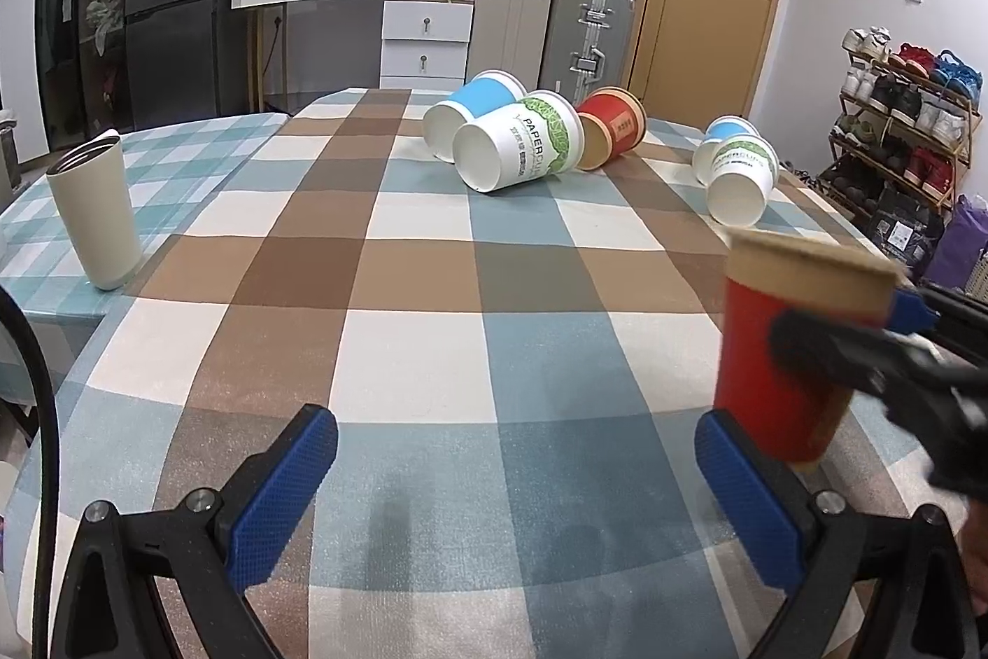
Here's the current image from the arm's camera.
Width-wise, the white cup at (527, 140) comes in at 0.06 m.
